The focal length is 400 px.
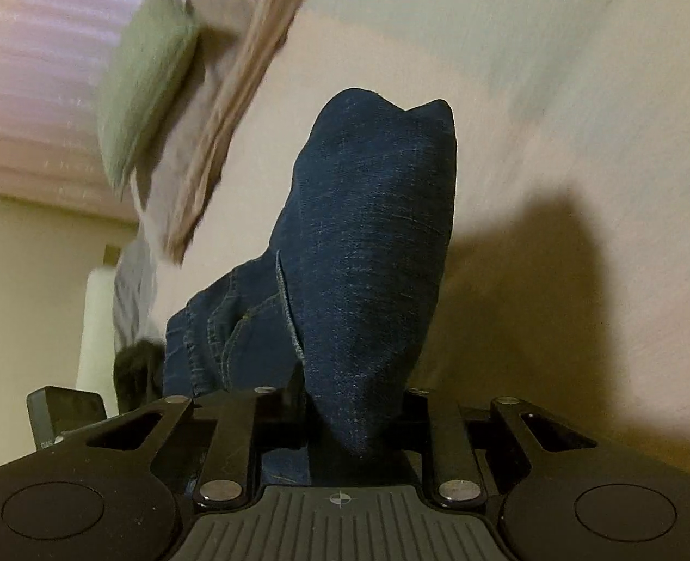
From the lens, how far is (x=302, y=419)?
0.297 feet

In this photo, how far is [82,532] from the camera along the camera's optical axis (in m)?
0.039

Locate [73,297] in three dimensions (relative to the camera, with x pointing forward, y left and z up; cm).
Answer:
(161.1, 129.0, -9.1)

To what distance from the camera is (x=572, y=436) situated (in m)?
0.069

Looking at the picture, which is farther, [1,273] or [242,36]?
[1,273]

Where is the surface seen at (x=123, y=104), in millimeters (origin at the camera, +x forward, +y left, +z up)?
(668, 443, 351)

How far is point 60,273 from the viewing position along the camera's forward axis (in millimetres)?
1612

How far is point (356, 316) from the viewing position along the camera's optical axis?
91 millimetres

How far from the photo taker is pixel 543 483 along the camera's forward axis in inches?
2.16

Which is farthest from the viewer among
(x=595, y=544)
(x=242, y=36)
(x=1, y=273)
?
(x=1, y=273)

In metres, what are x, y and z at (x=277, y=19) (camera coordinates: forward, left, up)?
(0.583, 0.113, 0.448)

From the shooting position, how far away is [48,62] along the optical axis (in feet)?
3.858

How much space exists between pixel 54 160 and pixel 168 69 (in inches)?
53.46

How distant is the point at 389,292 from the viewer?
0.093 meters

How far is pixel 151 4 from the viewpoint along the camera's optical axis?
0.651 metres

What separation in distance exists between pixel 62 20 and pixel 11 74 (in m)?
0.333

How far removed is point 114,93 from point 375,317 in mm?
867

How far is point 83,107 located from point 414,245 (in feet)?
6.275

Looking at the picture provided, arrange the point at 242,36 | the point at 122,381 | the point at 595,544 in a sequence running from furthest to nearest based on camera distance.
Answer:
the point at 122,381, the point at 242,36, the point at 595,544

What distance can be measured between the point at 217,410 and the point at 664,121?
195mm

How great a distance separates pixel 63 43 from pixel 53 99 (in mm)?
262

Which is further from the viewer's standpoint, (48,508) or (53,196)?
(53,196)

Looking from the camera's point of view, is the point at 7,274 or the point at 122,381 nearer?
the point at 122,381
